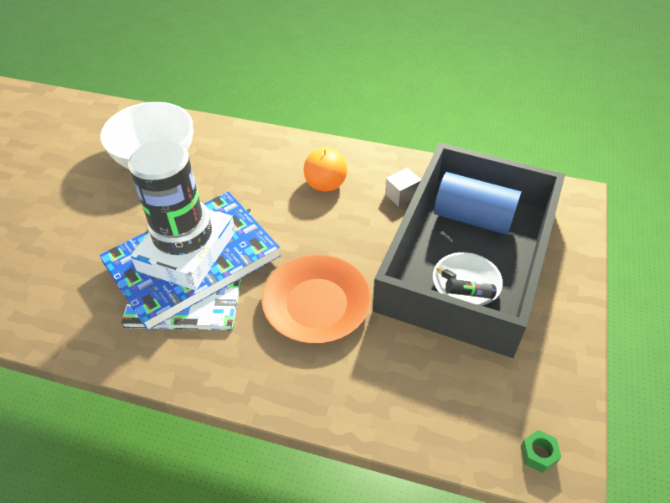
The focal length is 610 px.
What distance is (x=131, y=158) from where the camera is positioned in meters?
0.759

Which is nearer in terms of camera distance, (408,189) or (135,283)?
(135,283)

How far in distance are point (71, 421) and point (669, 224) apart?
5.613 ft

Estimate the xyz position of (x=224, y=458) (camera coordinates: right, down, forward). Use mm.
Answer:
(-245, 459, 1363)

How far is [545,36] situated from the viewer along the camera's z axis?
8.146 ft

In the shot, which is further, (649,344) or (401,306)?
(649,344)

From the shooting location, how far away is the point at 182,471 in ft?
4.410

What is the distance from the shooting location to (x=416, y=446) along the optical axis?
0.737 metres

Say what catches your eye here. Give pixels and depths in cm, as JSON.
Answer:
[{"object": "mug", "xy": [476, 203], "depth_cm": 90.0}, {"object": "bowl", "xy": [145, 128], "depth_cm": 109.6}, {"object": "battery", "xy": [471, 288], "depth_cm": 82.7}, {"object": "nut", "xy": [545, 443], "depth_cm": 72.6}]

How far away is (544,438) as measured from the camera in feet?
2.365

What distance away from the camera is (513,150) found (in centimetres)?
202.9

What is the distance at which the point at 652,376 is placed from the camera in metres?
1.484

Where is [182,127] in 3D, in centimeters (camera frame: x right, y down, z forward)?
(-26.8, -21.8, 108.2)

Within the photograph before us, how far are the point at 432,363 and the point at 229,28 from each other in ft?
6.953

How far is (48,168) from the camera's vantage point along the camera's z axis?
1.065m

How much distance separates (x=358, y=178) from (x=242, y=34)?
170.6cm

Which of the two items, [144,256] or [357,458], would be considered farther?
[144,256]

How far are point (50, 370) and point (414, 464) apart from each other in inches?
19.11
